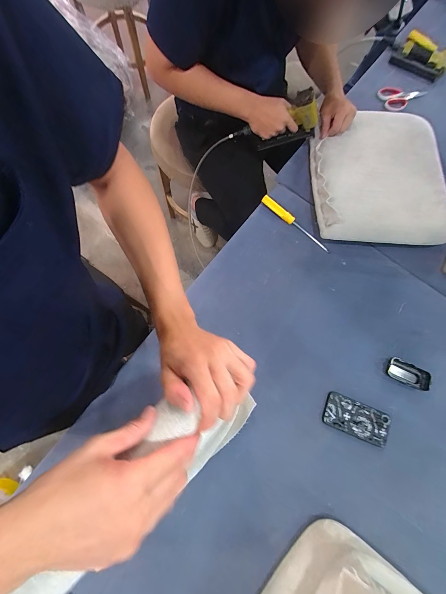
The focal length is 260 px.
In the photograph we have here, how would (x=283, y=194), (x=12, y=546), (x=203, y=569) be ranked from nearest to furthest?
(x=12, y=546) → (x=203, y=569) → (x=283, y=194)

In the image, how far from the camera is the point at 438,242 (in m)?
0.715

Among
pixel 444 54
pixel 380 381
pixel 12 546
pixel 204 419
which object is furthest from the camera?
pixel 444 54

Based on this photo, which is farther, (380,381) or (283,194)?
(283,194)

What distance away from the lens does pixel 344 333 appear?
27.55 inches

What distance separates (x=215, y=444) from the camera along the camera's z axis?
605 mm

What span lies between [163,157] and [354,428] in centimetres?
112.4

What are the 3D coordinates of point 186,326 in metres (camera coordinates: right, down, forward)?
(-0.049, 0.039, 0.347)

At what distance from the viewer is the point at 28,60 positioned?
185 millimetres

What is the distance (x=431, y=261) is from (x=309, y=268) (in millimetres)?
366

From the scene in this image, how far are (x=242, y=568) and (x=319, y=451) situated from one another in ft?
0.969

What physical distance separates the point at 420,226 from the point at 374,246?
11.6 centimetres

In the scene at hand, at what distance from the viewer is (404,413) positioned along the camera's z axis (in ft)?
2.135

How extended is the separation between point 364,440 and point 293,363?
0.241 meters

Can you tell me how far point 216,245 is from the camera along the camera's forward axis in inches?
58.34

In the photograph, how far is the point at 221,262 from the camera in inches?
28.11

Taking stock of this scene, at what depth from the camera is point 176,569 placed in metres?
0.558

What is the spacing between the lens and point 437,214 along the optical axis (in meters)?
0.698

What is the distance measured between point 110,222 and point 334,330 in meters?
0.601

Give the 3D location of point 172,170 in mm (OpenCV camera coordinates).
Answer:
(-205, -518, 1054)

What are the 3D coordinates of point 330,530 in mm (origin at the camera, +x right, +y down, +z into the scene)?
(228, 496, 549)

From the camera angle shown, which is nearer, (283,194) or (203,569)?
(203,569)

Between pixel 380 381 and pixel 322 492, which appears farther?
pixel 380 381
